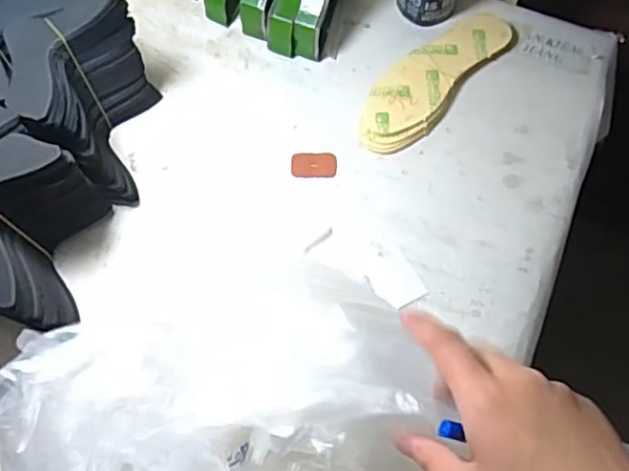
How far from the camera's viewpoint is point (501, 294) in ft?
2.07

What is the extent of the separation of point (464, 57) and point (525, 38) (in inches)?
3.79

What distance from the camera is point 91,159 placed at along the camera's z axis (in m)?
0.57

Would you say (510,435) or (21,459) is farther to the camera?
(21,459)

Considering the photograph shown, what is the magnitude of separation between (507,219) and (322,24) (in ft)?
0.99

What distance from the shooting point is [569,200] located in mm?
680

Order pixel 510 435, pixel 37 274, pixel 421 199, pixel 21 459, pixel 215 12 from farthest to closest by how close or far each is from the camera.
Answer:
pixel 215 12 > pixel 421 199 > pixel 37 274 > pixel 21 459 > pixel 510 435

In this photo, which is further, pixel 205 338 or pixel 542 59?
pixel 542 59

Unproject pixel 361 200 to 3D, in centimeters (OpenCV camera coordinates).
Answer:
(5.0, -3.8, 66.7)

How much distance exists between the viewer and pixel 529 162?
2.278ft

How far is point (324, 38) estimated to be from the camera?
0.73m

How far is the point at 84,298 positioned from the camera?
0.61 m

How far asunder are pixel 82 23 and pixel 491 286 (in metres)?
0.47

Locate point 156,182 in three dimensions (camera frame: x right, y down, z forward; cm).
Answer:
(-17.4, -5.8, 67.1)

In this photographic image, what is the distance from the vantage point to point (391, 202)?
0.67 meters

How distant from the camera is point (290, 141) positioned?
697 mm

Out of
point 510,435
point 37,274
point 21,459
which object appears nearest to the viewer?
point 510,435

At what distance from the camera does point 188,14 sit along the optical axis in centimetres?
77.6

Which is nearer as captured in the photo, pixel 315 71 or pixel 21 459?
pixel 21 459

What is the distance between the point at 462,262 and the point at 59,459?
1.358 feet

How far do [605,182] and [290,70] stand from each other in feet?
3.05

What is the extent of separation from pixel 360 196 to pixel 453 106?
0.17 meters

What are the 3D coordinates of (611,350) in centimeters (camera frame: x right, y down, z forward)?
(64.3, 24.8, 138.8)
